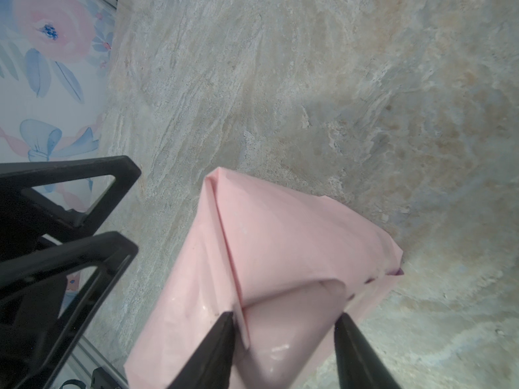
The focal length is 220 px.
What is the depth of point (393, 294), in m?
0.179
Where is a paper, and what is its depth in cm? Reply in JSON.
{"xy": [254, 259], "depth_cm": 9.2}
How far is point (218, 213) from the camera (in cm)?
10.5
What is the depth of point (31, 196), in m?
0.134
